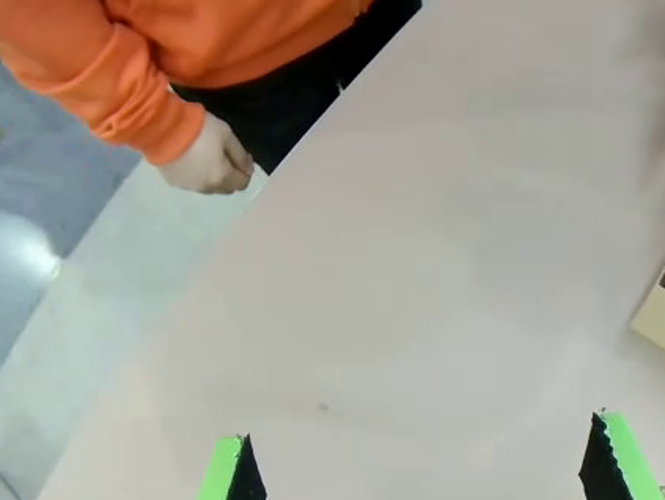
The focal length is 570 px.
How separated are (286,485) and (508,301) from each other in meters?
0.21

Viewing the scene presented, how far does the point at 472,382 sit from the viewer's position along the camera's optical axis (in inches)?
15.31

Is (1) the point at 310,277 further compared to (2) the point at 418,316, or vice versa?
(1) the point at 310,277

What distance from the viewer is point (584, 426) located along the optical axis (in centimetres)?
35.2

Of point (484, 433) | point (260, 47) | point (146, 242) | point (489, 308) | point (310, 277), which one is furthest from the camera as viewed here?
point (146, 242)

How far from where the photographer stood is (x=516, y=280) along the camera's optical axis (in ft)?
1.34

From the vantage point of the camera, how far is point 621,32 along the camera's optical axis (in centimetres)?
46.5

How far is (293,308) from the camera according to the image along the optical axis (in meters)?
0.45

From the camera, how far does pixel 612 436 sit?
117mm

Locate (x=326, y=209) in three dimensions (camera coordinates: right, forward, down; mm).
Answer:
(-6, 480, -34)

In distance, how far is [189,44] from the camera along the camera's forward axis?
0.48 m

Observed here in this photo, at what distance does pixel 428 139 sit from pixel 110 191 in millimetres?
1642

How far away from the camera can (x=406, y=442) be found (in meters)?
0.39

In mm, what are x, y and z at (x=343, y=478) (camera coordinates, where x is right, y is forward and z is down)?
(6, 389, 164)

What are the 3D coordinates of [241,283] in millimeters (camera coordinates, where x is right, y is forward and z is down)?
(-77, 477, 28)

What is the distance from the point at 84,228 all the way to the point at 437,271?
1708 mm

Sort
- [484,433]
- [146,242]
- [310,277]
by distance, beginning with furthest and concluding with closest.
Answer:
[146,242]
[310,277]
[484,433]

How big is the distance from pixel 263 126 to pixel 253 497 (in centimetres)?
60.1

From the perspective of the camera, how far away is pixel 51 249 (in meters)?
1.87

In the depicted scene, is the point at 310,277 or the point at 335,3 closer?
the point at 310,277

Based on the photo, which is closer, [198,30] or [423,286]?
[423,286]

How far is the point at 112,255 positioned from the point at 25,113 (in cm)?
104.9

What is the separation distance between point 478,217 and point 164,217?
1.46 metres
